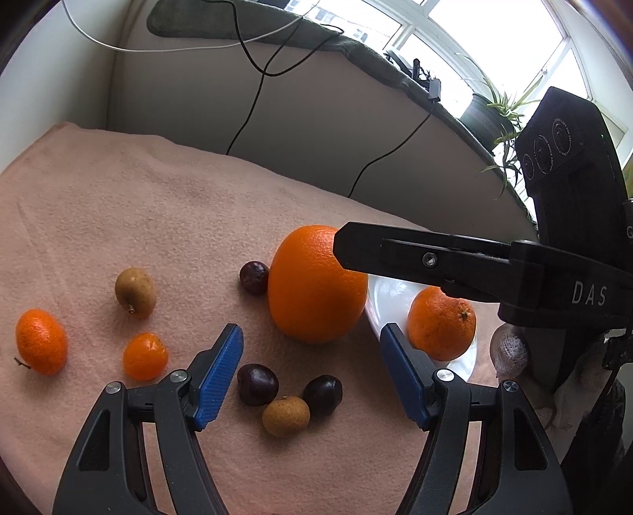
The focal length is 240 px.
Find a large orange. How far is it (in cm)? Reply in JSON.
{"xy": [315, 297], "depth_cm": 13.1}
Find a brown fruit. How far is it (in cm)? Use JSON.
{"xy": [135, 290], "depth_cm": 10.8}
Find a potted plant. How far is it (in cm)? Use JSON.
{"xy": [493, 120], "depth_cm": 38.3}
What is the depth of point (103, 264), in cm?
12.1
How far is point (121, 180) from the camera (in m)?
0.160
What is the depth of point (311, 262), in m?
0.134
